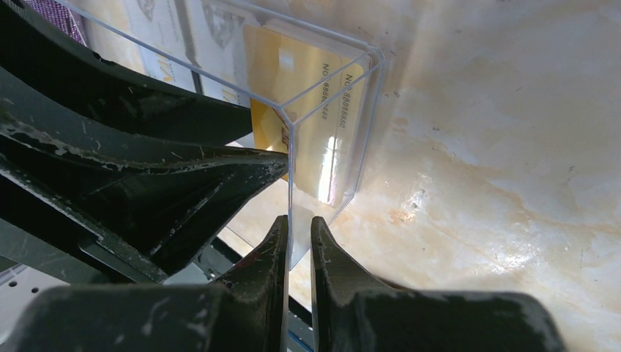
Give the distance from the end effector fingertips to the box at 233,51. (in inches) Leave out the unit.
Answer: 3.8
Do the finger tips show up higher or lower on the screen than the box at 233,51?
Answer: lower
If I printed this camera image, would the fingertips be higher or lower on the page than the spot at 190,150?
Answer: lower
